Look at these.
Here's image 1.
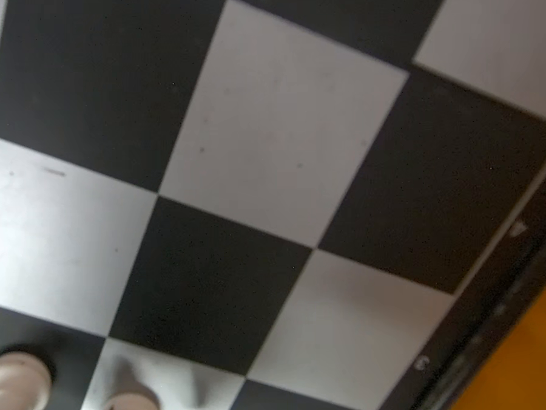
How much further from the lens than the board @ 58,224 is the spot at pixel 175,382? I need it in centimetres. 2.3 cm
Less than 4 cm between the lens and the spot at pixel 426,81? nope
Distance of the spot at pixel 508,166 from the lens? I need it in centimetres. 9.7 cm
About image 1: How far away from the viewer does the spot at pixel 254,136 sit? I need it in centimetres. 8.0 cm
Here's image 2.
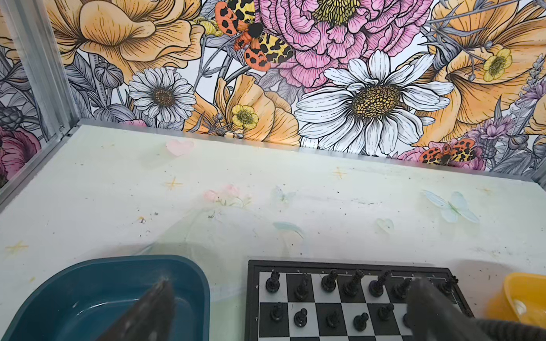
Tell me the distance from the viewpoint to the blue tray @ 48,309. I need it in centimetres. 29.1 cm
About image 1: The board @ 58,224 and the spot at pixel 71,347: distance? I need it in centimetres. 3.0 cm
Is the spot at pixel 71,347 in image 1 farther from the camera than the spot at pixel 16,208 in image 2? nope
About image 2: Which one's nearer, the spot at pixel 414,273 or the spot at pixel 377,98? the spot at pixel 414,273
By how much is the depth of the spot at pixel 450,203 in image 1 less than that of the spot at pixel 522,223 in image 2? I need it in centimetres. 45.0 cm
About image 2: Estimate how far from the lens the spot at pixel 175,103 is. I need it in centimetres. 56.6 cm
